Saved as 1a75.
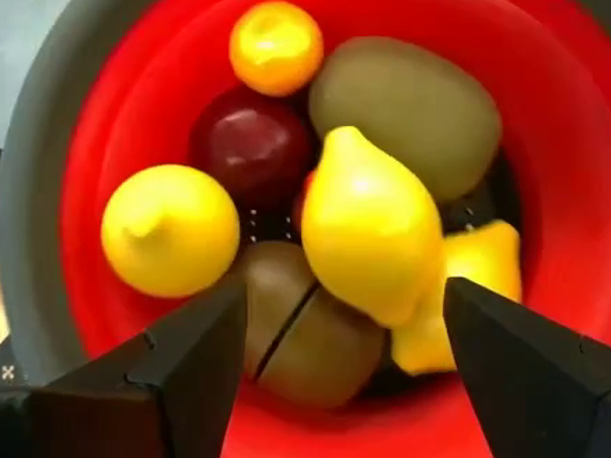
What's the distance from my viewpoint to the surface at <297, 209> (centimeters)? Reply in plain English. Close to 16.2 cm.
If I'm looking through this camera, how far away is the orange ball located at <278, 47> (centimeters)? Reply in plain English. About 14.7 cm.
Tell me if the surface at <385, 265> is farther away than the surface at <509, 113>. No
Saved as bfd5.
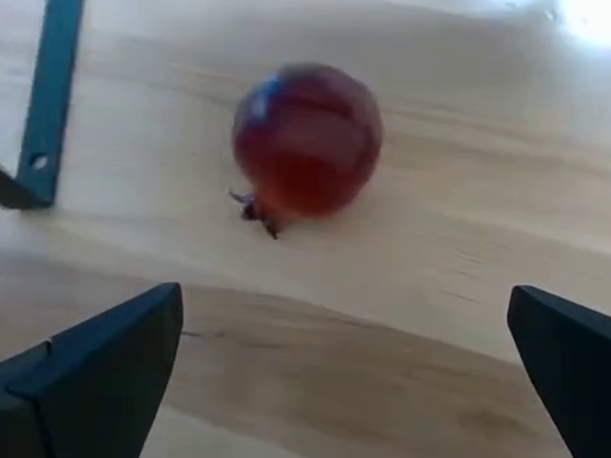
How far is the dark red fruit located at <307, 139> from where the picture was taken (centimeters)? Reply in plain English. That's 13.1 cm.
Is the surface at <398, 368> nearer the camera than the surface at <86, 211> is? Yes
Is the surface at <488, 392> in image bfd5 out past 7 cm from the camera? Yes
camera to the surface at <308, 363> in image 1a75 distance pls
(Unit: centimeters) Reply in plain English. I'd estimate 15.2 cm.
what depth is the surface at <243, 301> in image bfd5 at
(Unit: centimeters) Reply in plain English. 15.4 cm from the camera.
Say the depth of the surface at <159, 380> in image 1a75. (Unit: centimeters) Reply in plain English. 6.1 cm.
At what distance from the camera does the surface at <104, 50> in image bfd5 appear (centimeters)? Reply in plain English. Somewhere near 19.3 cm.
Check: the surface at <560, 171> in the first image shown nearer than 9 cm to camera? No
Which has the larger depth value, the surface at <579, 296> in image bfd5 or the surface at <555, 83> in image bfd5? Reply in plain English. the surface at <555, 83> in image bfd5
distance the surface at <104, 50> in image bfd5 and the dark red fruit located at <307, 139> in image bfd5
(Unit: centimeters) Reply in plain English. They're about 11.8 cm apart.
